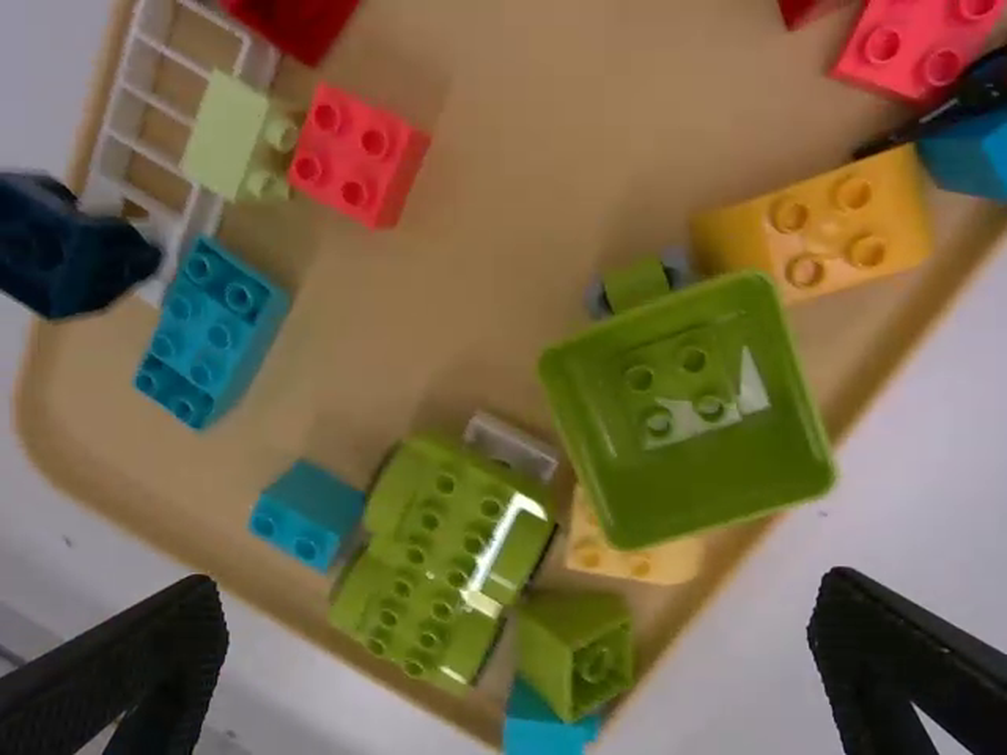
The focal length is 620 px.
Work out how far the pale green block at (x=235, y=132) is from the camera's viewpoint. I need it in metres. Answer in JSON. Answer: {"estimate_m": 0.180}
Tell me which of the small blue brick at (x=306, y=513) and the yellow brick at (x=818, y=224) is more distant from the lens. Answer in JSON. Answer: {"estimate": "small blue brick"}
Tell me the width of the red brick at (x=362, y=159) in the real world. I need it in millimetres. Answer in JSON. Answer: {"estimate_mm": 36}
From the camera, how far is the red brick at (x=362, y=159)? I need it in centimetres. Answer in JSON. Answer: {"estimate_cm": 18.6}
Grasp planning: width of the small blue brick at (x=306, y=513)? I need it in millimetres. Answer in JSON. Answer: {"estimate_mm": 35}
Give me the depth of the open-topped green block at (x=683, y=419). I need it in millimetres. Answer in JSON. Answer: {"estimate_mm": 182}
